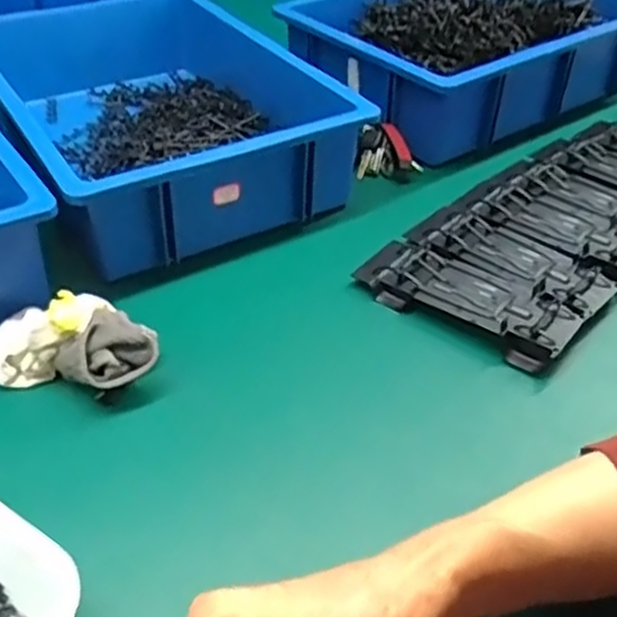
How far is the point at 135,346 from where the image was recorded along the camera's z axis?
55.6 centimetres

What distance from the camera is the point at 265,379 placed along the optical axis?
62.0 centimetres

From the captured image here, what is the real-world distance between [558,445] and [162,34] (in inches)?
28.36

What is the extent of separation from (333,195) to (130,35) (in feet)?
1.356

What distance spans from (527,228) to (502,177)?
0.106m

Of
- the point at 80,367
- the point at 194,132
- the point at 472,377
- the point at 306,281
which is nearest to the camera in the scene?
the point at 80,367

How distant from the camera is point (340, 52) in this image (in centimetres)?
85.1

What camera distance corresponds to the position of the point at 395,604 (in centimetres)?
31.2

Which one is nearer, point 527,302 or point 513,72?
point 527,302

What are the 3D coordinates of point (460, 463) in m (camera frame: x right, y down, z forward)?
(0.117, 0.120, 0.574)

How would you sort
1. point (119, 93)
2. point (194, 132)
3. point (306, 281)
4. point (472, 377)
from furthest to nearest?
point (119, 93) > point (194, 132) > point (306, 281) > point (472, 377)

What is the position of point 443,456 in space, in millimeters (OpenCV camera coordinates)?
(105, 115, 578)

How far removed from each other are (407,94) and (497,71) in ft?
0.320

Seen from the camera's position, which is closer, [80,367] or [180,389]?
[80,367]

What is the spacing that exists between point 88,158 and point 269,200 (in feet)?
0.791

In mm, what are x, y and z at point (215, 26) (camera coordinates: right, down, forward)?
(-115, -350, 913)

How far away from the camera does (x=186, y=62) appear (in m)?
0.983

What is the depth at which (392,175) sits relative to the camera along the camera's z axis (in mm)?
823

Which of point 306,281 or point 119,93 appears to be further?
point 119,93

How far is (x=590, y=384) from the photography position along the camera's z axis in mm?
590

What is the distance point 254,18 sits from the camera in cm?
138.4

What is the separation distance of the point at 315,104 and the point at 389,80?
99mm

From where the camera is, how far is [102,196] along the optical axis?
60.6 centimetres
